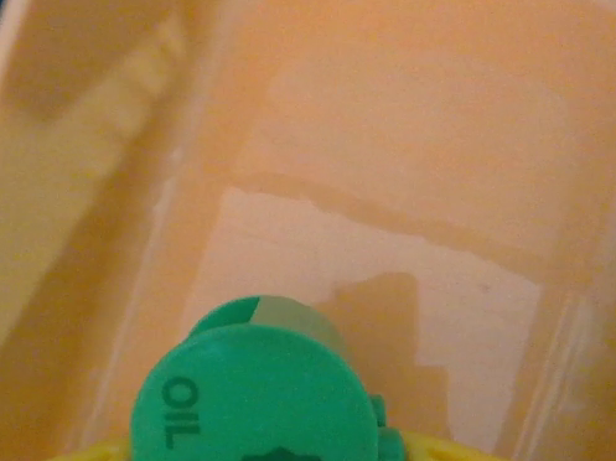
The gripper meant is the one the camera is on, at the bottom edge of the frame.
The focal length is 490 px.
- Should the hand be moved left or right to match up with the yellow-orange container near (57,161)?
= left
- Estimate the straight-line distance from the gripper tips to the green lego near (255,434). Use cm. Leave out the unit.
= 2.2
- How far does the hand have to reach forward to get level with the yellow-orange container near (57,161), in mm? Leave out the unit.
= 52
